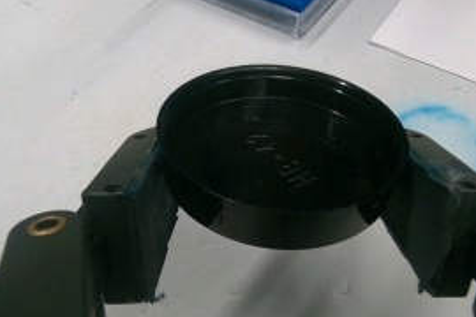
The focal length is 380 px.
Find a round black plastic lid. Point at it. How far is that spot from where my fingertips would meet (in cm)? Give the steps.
Where the fingertips would meet: pixel (272, 163), depth ~ 10.8 cm
Round black plastic lid: pixel (284, 145), depth ~ 9.0 cm
Forward = object depth - fingertip depth = 9.0 - 10.8 = -1.8 cm
Right of the fingertips ~ 0.2 cm
Down from the fingertips ~ -0.3 cm
Total distance = sqrt(forward**2 + right**2 + down**2) = sqrt((-1.8)**2 + 0.2**2 + (-0.3)**2) = 1.8 cm
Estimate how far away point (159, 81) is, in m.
0.183
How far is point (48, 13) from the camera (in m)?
0.218
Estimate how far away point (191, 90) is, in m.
0.086
